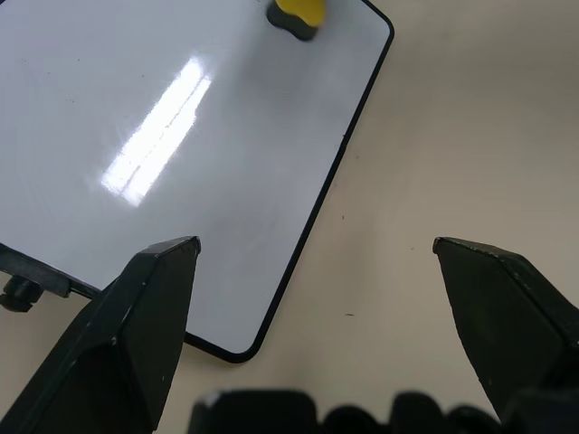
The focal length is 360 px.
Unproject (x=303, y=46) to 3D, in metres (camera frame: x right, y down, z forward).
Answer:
(0.011, -0.128, 0.265)

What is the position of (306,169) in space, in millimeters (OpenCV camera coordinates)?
(12, -34, 247)

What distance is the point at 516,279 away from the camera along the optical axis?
0.070m

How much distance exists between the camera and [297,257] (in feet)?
0.744

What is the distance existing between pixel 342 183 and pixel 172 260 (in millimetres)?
183

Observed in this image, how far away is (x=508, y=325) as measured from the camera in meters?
0.071

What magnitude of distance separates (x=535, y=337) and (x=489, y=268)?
0.017m

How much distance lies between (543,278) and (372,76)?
0.256m

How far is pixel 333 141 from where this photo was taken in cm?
26.1

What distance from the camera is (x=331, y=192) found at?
248mm

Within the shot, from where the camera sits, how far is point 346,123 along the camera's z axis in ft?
0.885

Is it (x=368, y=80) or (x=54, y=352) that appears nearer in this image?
(x=54, y=352)

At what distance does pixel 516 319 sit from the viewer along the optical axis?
0.227 feet

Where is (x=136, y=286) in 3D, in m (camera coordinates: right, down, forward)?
(-0.029, 0.013, 0.067)

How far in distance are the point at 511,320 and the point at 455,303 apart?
0.022m

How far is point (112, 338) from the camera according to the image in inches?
2.26

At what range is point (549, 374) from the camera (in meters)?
0.061

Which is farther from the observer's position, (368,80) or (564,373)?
(368,80)

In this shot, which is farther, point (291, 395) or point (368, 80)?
point (368, 80)
